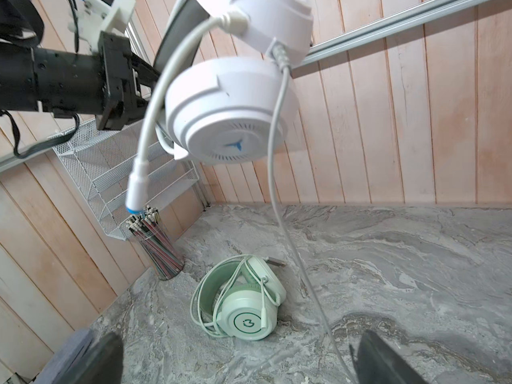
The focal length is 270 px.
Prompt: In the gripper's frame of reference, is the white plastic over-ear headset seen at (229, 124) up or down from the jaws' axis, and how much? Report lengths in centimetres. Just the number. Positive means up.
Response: 4.6

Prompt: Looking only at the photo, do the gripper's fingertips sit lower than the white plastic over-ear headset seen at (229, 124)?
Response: yes

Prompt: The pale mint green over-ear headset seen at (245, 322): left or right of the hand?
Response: right

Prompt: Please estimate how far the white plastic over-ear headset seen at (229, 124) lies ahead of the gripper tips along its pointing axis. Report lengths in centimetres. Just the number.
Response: 11.0

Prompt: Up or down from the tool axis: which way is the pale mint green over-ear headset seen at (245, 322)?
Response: down

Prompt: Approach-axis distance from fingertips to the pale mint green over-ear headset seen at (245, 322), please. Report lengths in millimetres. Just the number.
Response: 260

